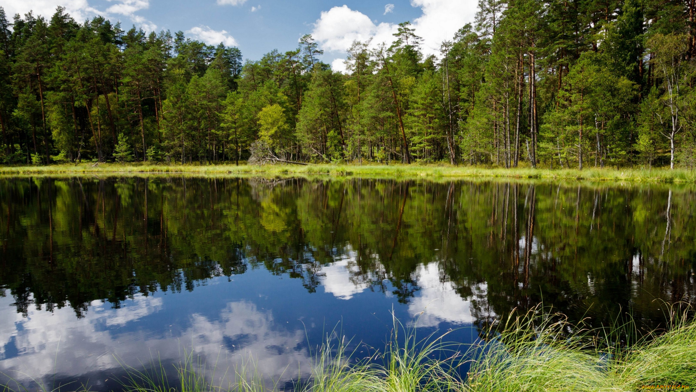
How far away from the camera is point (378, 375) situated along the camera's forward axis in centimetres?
353

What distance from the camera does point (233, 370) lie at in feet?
12.3

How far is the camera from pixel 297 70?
221 ft

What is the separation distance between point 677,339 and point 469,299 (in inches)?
97.5

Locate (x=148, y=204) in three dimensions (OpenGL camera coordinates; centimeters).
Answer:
(-905, -39, -1661)

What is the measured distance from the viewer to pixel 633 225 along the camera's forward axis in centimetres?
1088

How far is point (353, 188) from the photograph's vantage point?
24438 millimetres

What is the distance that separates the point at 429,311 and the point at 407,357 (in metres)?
1.59

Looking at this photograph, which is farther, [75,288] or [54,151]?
[54,151]

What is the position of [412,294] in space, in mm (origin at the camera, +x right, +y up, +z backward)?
(1012, -1553, -5766)

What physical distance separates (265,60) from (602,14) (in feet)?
175

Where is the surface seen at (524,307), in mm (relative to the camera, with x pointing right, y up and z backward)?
(2483, -1561, -5152)

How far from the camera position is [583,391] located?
2.55m

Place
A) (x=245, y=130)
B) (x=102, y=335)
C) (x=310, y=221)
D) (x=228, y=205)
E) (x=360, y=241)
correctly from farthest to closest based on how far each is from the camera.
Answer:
(x=245, y=130), (x=228, y=205), (x=310, y=221), (x=360, y=241), (x=102, y=335)

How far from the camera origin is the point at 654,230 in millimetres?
10203

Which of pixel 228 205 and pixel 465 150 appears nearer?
pixel 228 205

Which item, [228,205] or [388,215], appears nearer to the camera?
[388,215]

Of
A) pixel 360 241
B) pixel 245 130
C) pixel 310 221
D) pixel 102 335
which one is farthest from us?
pixel 245 130

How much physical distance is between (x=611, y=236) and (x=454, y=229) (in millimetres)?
3988

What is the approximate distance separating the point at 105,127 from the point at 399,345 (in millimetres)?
65373

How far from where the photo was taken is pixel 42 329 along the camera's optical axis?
469 centimetres

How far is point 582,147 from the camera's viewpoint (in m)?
30.7

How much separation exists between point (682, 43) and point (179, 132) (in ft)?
183
